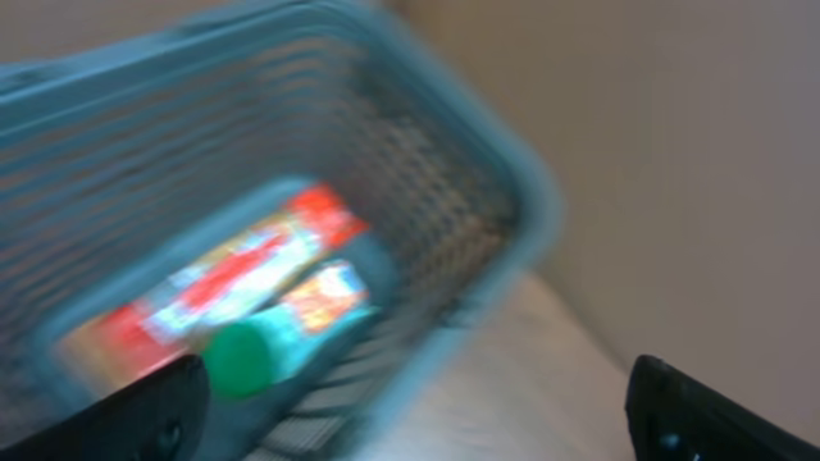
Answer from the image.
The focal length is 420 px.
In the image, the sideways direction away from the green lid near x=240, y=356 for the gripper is right.
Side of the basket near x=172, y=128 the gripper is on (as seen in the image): right
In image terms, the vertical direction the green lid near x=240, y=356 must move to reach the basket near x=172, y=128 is up.
